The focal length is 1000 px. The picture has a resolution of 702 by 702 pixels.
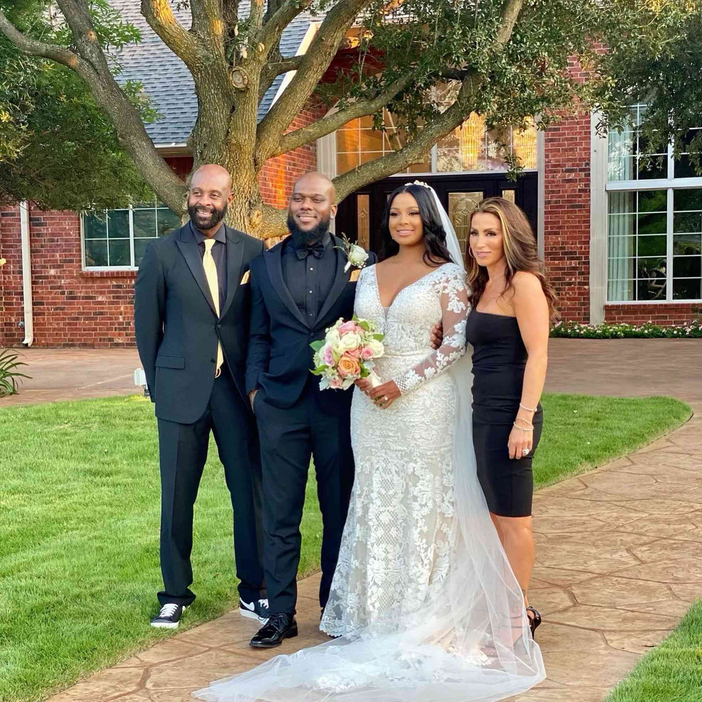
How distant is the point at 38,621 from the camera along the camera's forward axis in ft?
15.6

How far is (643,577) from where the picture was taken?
5.28 m

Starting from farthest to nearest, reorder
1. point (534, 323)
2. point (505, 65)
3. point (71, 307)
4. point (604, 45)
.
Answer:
point (71, 307), point (604, 45), point (505, 65), point (534, 323)

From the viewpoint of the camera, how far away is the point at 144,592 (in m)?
5.20

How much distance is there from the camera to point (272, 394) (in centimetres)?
443

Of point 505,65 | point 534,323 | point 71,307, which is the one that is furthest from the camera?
point 71,307

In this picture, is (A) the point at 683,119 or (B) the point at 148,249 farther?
(A) the point at 683,119

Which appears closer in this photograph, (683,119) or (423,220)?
(423,220)

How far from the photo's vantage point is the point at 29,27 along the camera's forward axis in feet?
36.5

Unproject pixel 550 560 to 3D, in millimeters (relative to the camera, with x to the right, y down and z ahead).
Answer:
(1124, 1182, 5652)

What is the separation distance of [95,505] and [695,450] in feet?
16.3

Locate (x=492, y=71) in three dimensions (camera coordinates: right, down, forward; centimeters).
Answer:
(131, -258, 924)

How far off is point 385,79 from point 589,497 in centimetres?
523

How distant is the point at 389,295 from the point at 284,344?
1.73 ft

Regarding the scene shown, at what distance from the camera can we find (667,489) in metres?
7.25

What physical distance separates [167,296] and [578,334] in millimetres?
14410

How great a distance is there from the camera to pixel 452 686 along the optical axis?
151 inches

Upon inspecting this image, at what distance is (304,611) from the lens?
16.1 feet

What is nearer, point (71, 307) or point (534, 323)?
point (534, 323)

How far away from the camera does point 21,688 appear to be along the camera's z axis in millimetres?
3934

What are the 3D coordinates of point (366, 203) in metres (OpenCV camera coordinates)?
(0.32, -2.95, 20.06)

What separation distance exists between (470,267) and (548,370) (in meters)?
9.89

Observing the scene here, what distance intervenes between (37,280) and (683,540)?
1586 centimetres
